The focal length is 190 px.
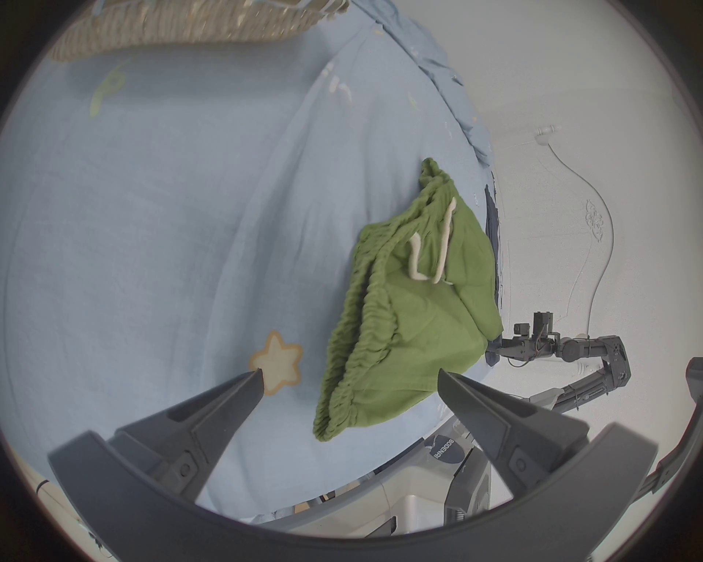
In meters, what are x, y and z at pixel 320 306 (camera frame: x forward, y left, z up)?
(0.125, 0.021, -0.017)

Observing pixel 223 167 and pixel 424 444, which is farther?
pixel 424 444

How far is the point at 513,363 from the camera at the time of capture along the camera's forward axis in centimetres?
69.3

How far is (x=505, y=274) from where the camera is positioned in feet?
2.703

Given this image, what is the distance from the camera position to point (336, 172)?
0.449 ft

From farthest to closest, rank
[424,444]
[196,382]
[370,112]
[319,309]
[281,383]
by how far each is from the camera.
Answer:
1. [424,444]
2. [370,112]
3. [319,309]
4. [281,383]
5. [196,382]

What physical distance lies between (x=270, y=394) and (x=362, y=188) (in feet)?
0.557

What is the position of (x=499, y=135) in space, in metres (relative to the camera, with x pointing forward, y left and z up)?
(0.937, -1.080, 1.062)

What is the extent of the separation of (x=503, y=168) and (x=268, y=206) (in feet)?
4.760

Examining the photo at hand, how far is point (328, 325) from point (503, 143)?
1.615 metres

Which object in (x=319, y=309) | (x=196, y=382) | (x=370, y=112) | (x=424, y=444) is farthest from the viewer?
(x=424, y=444)

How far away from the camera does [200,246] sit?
0.077m

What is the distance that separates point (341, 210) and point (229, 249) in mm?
85

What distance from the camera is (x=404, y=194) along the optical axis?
0.203 metres

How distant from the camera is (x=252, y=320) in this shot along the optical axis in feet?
0.310

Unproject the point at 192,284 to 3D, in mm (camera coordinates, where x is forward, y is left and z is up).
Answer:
(74, 76, -2)

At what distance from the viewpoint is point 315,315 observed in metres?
0.122

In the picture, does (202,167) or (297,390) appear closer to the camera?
(202,167)

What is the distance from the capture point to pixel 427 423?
0.754 ft

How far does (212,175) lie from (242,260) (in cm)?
5.0

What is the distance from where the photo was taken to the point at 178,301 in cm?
6.9

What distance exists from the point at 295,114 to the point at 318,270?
120 mm

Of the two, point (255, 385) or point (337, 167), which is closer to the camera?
point (255, 385)
